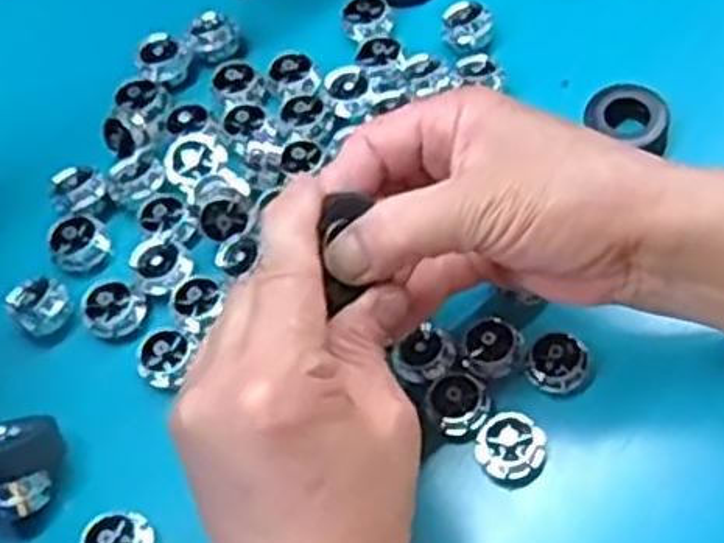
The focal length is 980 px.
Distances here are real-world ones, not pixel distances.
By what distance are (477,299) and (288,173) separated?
10.6 cm

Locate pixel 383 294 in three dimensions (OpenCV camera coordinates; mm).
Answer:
(8, 8, 326)

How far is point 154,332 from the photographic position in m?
0.422

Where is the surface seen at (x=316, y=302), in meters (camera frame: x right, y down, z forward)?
(-0.012, 0.010, 0.297)

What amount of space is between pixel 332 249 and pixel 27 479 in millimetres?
156

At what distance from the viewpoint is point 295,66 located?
480 mm

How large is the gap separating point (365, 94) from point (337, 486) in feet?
0.755

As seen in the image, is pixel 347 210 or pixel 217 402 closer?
pixel 217 402

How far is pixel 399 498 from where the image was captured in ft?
0.959

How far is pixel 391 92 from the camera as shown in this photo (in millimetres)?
460

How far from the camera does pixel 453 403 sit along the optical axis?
14.56 inches

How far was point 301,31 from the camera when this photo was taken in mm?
508

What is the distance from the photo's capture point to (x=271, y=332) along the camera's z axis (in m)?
0.284

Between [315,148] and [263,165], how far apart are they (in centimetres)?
2.4

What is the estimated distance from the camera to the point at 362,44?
489 millimetres

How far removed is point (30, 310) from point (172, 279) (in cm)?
5.7

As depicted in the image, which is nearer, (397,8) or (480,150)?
(480,150)

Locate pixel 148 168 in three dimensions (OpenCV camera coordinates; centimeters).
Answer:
(-9.0, -4.4, 46.0)

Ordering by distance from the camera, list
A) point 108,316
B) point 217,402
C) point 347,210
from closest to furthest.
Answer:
point 217,402 → point 347,210 → point 108,316

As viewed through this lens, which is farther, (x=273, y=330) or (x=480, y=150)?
(x=480, y=150)

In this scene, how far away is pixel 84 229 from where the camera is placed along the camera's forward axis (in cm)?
45.4

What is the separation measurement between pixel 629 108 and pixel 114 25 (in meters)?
0.271

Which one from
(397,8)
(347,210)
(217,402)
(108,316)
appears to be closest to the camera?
(217,402)
